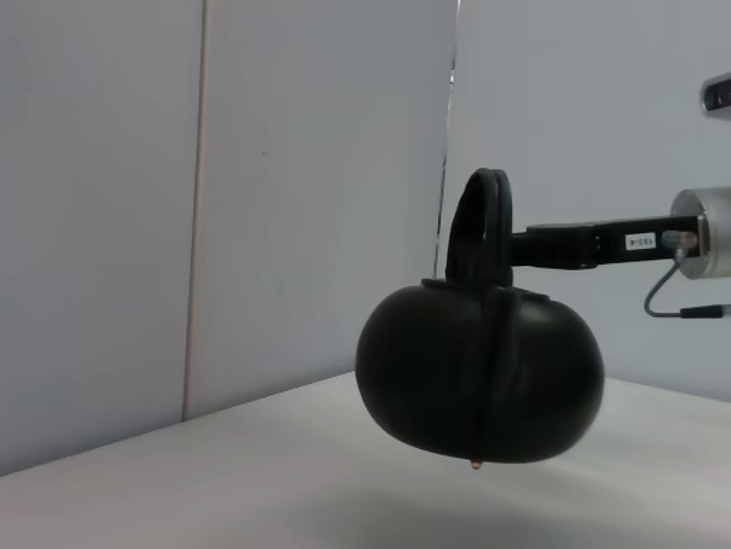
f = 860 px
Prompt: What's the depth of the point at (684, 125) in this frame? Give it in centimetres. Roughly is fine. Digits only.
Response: 85

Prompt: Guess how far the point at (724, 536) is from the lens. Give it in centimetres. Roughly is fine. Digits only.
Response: 53

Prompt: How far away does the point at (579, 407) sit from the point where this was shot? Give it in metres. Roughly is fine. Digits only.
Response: 0.41

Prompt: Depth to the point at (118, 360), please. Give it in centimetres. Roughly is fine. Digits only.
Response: 61

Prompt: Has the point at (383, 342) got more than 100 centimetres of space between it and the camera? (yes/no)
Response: No

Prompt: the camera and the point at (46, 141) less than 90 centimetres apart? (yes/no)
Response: Yes

